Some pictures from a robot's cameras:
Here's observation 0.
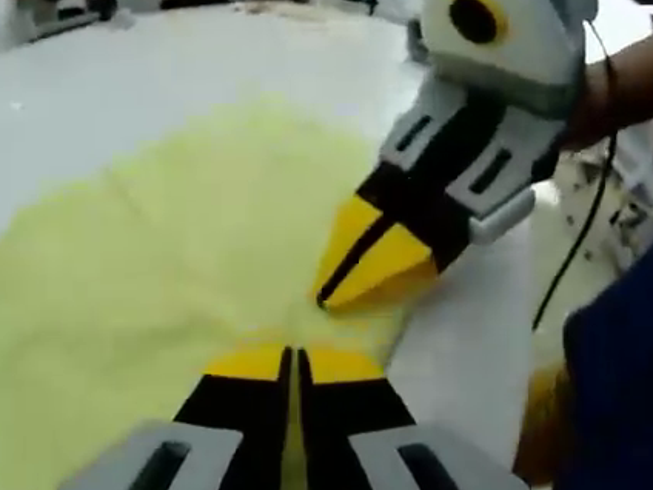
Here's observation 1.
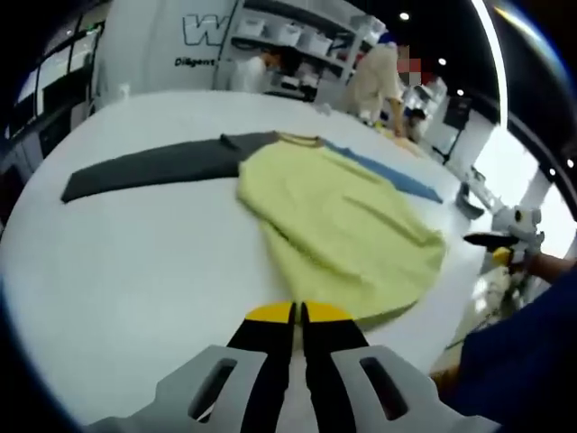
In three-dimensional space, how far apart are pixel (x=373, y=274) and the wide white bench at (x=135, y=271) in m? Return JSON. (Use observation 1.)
{"result_m": 0.249}
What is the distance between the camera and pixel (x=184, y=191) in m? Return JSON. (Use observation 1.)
{"result_m": 0.219}
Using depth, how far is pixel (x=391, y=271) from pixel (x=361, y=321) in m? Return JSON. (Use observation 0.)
{"result_m": 0.034}
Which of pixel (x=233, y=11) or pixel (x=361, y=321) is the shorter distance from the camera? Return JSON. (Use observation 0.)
{"result": "pixel (x=361, y=321)"}
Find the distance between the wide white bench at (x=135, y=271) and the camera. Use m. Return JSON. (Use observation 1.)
{"result_m": 0.129}
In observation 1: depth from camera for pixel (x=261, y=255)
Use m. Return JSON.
{"result_m": 0.188}
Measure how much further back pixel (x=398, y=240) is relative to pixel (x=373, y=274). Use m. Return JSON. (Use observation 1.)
{"result_m": 0.069}
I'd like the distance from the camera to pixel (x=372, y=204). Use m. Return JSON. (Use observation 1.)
{"result_m": 0.311}
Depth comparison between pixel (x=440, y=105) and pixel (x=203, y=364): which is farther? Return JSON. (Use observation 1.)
{"result": "pixel (x=440, y=105)"}
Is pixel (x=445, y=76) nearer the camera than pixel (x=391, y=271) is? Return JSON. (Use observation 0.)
{"result": false}
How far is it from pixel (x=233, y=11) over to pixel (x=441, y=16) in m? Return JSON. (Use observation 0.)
{"result_m": 1.157}
